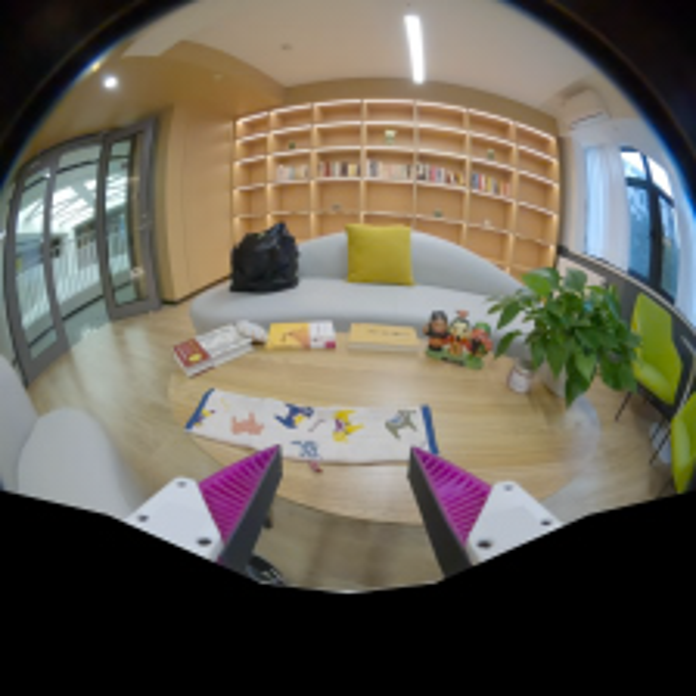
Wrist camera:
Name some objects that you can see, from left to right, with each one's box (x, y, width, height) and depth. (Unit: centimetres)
1. book: [174, 326, 78, 50], 66.4 cm
2. white patterned cloth: [186, 388, 252, 75], 48.3 cm
3. light gray sofa: [190, 230, 332, 109], 161.4 cm
4. black bag: [230, 221, 68, 71], 127.9 cm
5. wooden bookshelf: [233, 99, 326, 178], 232.2 cm
6. book: [267, 320, 69, 31], 81.2 cm
7. yellow cushion: [345, 224, 68, 62], 154.4 cm
8. book: [348, 323, 71, 28], 79.3 cm
9. colorful toy figurine: [423, 311, 28, 40], 72.7 cm
10. colorful toy figurine: [426, 311, 68, 59], 72.0 cm

